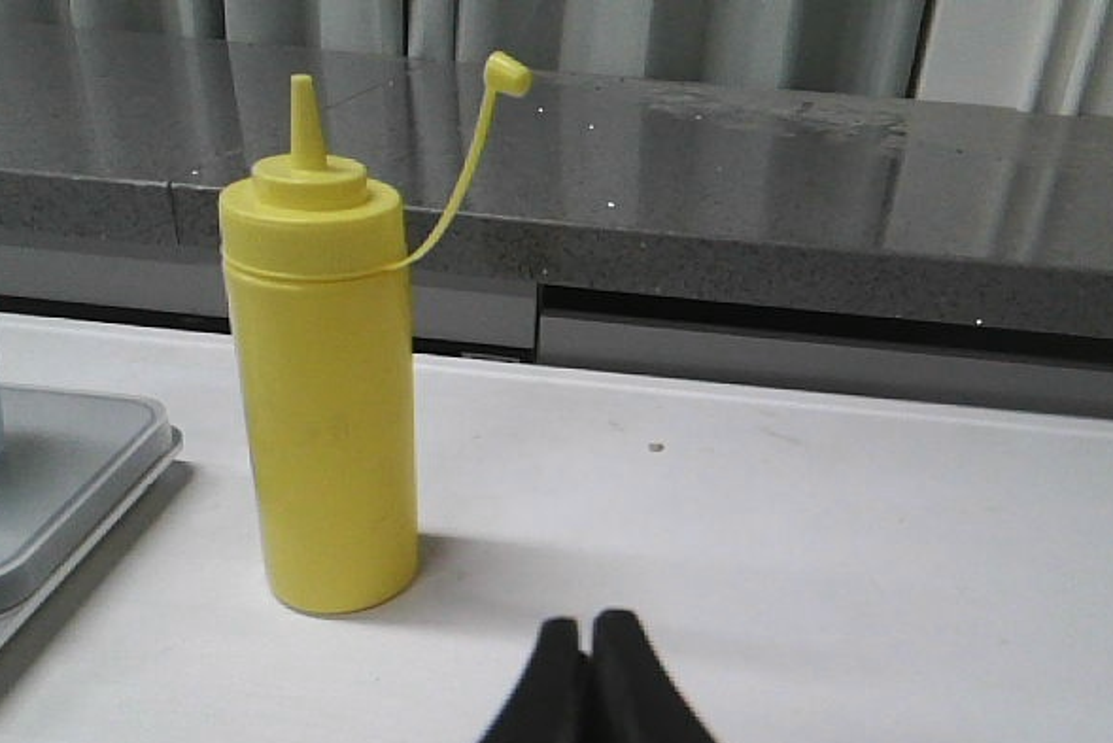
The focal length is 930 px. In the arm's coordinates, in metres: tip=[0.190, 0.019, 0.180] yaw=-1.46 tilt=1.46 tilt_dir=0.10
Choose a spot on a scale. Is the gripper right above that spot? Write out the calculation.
Scale: pixel (84, 454)
Where the gripper would land: below the picture
Error right in the picture ≈ -0.213 m
Error up in the picture ≈ 0.262 m
Picture right, in the arm's axes = (cos(yaw), sin(yaw)) = (cos(-1.46), sin(-1.46)) = (0.111, -0.994)
Picture up, in the arm's axes = (-sin(yaw), cos(yaw)) = (0.994, 0.111)
Move = error right · picture right + error up · picture up = -0.213 · (0.111, -0.994) + 0.262 · (0.994, 0.111) = (0.237, 0.241) m
Goal = tip + move = (0.190, 0.019) + (0.237, 0.241) = (0.427, 0.260) m
Length of the move = √(0.237² + 0.241²) = 0.338 m
Lined up (within 0.02 m)? 0.338 ≥ 0.02, so no
